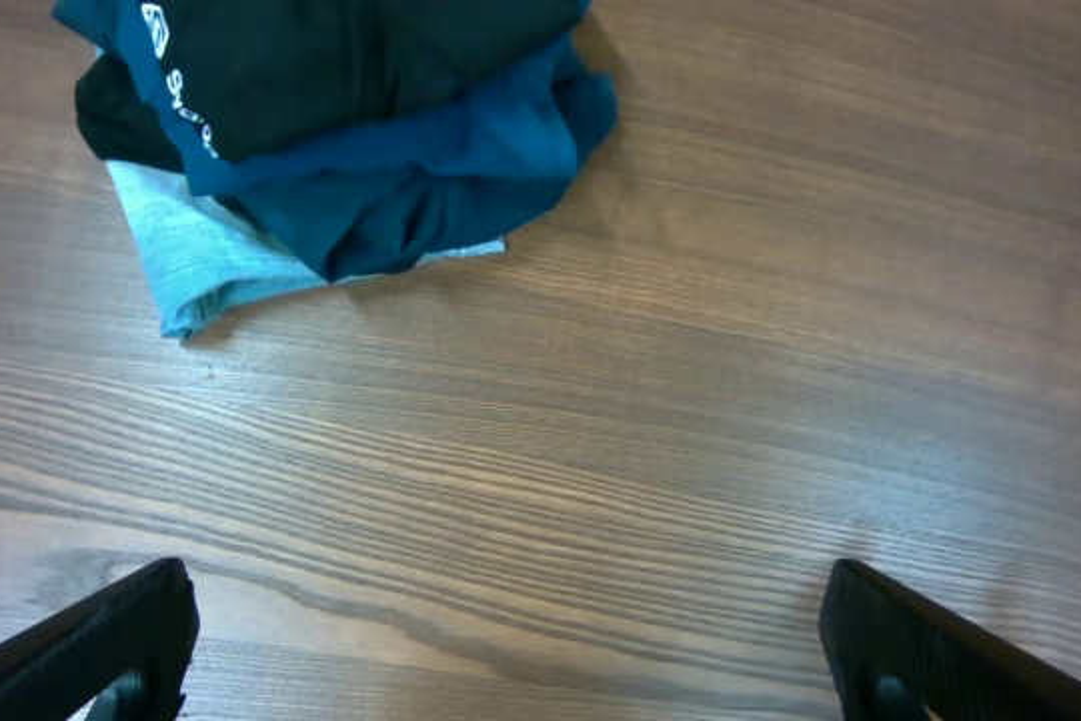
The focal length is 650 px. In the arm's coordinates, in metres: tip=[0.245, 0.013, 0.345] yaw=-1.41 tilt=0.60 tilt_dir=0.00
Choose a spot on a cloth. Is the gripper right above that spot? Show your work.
Cloth: pixel (217, 267)
Spot straight below the gripper: (452, 481)
Error right in the image ~ -0.148 m
Error up in the image ~ 0.129 m
Image right, in the arm's axes = (cos(yaw), sin(yaw)) = (cos(-1.41), sin(-1.41)) = (0.160, -0.987)
Image up, in the arm's axes = (-sin(yaw), cos(yaw)) = (0.987, 0.160)
Move = error right * image right + error up * image up = -0.148 * (0.160, -0.987) + 0.129 * (0.987, 0.160) = (0.104, 0.167) m
New position = tip + move = (0.245, 0.013) + (0.104, 0.167) = (0.349, 0.180) m
Distance to move = sqrt(0.104**2 + 0.167**2) = 0.197 m
Lined up (within 0.02 m)? 0.197 >= 0.02, so no
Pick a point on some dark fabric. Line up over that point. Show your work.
Dark fabric: pixel (297, 69)
Spot straight below the gripper: (452, 481)
Error right in the image ~ -0.082 m
Error up in the image ~ 0.197 m
Image right, in the arm's axes = (cos(yaw), sin(yaw)) = (cos(-1.41), sin(-1.41)) = (0.160, -0.987)
Image up, in the arm's axes = (-sin(yaw), cos(yaw)) = (0.987, 0.160)
Move = error right * image right + error up * image up = -0.082 * (0.160, -0.987) + 0.197 * (0.987, 0.160) = (0.181, 0.112) m
New position = tip + move = (0.245, 0.013) + (0.181, 0.112) = (0.426, 0.125) m
Distance to move = sqrt(0.181**2 + 0.112**2) = 0.213 m
Already lined up (within 0.02 m)? 0.213 >= 0.02, so no
